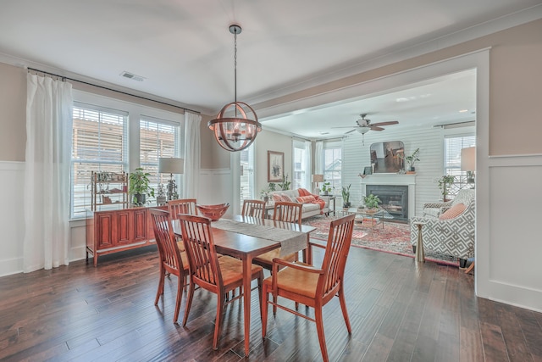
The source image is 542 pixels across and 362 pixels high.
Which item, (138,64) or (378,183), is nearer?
(138,64)

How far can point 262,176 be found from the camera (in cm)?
741

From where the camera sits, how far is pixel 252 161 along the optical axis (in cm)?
712

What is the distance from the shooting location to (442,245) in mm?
3631

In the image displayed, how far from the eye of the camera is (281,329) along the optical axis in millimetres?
2125

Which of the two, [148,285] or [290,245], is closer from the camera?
[290,245]

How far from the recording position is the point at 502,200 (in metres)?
2.55

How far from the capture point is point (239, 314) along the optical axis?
2.38 metres

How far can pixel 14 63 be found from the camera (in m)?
3.26

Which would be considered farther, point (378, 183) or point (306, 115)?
point (378, 183)

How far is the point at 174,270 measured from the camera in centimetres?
237

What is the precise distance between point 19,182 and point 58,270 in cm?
134

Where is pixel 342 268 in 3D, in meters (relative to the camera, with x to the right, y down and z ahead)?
(0.60, 0.73, 2.04)

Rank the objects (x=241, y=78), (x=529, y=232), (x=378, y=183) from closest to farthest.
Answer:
(x=529, y=232) < (x=241, y=78) < (x=378, y=183)

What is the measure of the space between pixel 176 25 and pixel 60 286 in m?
3.29

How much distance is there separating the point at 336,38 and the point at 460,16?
1.18 m

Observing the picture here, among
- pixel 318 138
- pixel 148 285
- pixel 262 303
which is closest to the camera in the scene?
pixel 262 303

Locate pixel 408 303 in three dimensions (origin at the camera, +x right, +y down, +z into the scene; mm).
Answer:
(1427, 1274, 2539)

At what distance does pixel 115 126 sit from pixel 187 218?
11.1 ft

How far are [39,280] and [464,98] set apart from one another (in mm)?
7525

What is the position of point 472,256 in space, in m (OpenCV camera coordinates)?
(2.80, 1.05, 3.41)

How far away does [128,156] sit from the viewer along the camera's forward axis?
447cm

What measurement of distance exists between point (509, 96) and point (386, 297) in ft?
7.99
